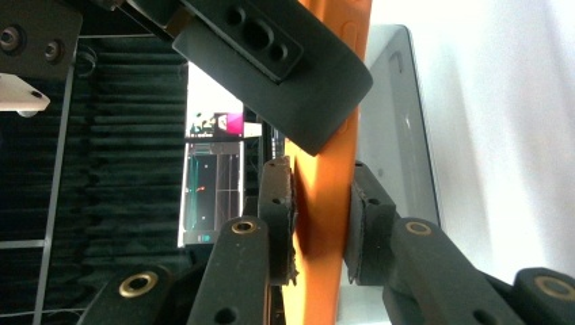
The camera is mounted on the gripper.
The range from the camera to point (484, 91) is 6 in.
Point (236, 130) has a depth from the camera of 70 in.
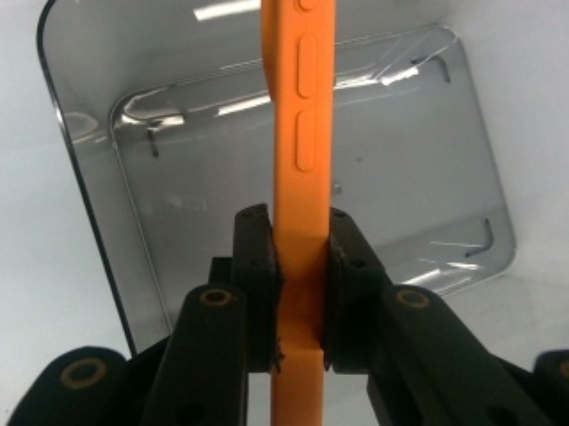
The range from the camera to point (354, 403) is 9 in.
Point (32, 343) has a depth from the camera of 7 in.
